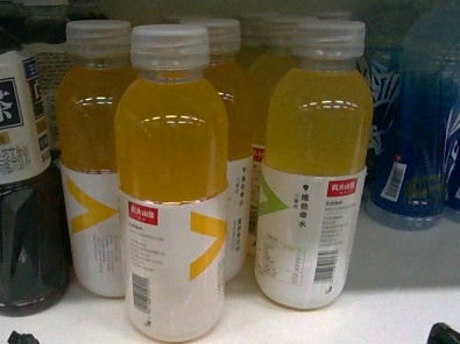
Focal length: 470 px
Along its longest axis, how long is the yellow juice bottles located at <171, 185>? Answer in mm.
181 mm end to end.
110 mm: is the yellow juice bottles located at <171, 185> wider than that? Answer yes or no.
No.
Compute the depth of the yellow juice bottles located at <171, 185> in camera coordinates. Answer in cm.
24.4 cm from the camera.
